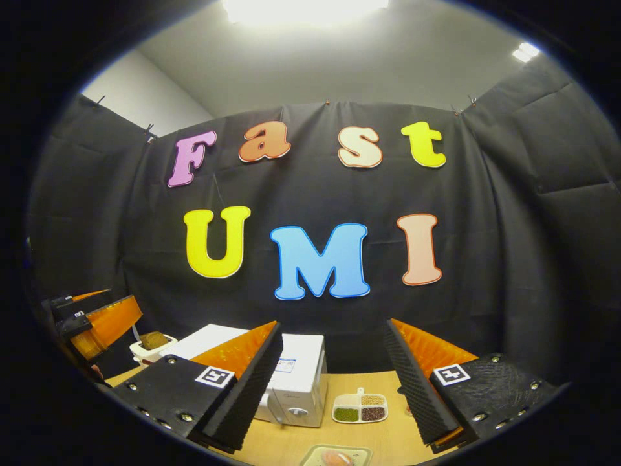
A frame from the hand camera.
What's the distance from my viewpoint to the spot at 446,328? In m, please.
Answer: 0.619 m
How far is the microwave seen at 301,378 from me, looking through this camera? In m, please.
Answer: 0.341 m
farther from camera: the spot at 439,358 or the spot at 208,288?
Answer: the spot at 208,288
farther from camera: the spot at 206,285 or the spot at 413,371?
Answer: the spot at 206,285
Give the 3D distance separating the spot at 226,283 and the microwave seen at 301,378. In m, please.
Answer: 0.525 m
I'm wondering how far the spot at 446,328 is from the spot at 199,313. In m, please.
Answer: 1.024 m
